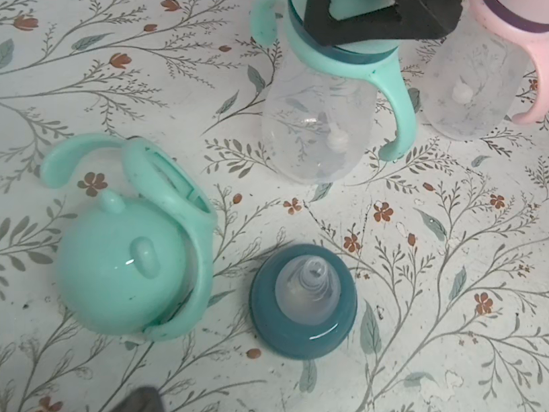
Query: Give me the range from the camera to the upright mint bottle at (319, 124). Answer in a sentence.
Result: The image puts the upright mint bottle at (319, 124) at a depth of 28.5 centimeters.
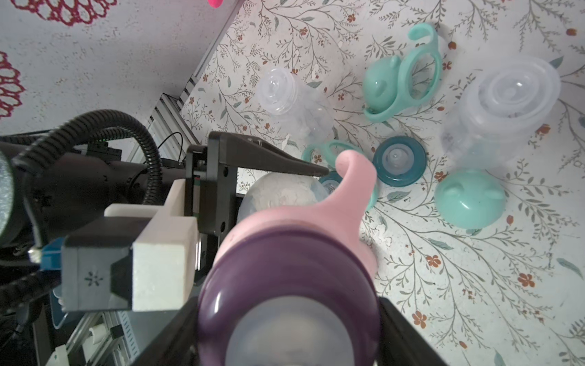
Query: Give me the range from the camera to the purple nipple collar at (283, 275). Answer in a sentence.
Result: The image puts the purple nipple collar at (283, 275) at a depth of 7.3 centimeters.
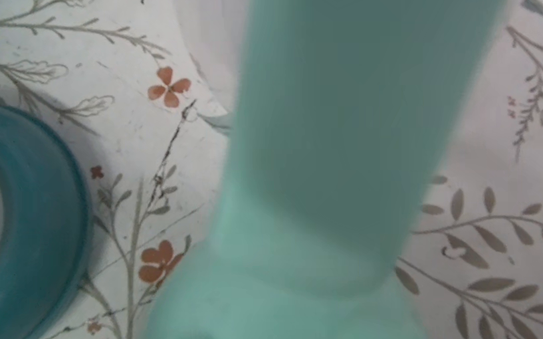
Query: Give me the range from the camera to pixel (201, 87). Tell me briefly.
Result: The image puts pixel (201, 87) at a depth of 13.8 centimeters.
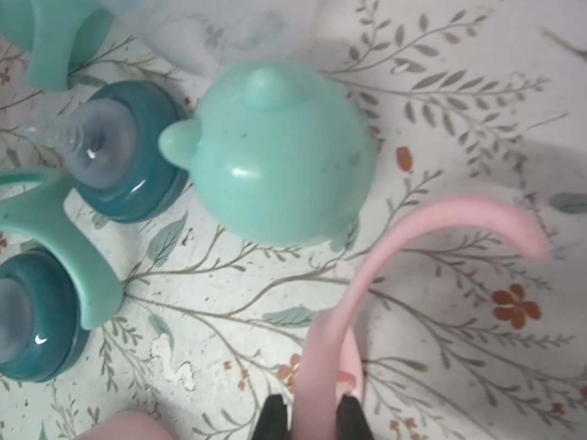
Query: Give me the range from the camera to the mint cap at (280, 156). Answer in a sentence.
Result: The image puts the mint cap at (280, 156) at a depth of 11.3 centimeters.
